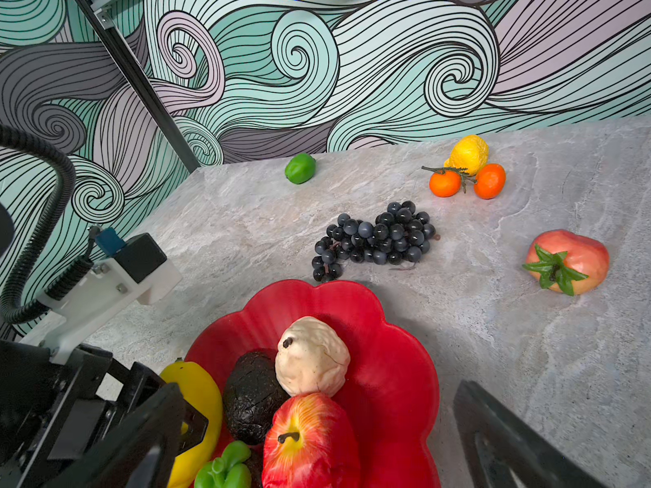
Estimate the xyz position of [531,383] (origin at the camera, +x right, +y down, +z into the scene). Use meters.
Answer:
(0.172, 0.109, 0.238)

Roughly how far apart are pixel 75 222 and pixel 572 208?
88.7 centimetres

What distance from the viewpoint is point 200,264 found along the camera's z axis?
480mm

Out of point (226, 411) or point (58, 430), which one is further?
point (226, 411)

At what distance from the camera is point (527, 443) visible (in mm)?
71

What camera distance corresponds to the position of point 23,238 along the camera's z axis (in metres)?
0.510

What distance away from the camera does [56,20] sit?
0.532m

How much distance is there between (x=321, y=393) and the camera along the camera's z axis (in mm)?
214

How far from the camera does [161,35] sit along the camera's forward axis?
23.26 inches

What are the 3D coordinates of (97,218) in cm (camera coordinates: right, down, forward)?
(-53.7, -5.7, 61.8)

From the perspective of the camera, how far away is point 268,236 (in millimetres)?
480

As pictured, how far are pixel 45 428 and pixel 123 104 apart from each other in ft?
2.468

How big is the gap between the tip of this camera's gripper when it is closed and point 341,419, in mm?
131

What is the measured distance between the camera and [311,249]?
426 mm

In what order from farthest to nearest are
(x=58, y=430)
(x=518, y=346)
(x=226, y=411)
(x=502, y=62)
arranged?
(x=502, y=62), (x=518, y=346), (x=226, y=411), (x=58, y=430)

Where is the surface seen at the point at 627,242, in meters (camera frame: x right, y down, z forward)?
(0.314, -0.001, 0.299)

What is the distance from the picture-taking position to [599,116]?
0.454m

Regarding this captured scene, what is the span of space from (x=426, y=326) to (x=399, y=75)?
0.432 m

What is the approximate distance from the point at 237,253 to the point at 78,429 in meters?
0.339

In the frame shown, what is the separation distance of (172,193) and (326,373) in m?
0.752

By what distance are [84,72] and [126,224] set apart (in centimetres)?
32.4

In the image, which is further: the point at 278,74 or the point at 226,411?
the point at 278,74

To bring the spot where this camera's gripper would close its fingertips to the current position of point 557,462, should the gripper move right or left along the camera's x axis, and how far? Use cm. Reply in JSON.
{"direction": "right", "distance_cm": 5.7}

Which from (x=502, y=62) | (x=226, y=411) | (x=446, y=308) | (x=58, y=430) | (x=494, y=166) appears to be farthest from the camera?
(x=502, y=62)

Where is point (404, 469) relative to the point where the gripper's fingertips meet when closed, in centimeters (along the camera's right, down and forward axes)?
(5.8, 9.6, 9.8)

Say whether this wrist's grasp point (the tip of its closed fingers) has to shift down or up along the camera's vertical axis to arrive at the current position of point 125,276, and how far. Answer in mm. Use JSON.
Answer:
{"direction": "up", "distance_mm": 29}

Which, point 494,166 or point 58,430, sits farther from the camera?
point 494,166
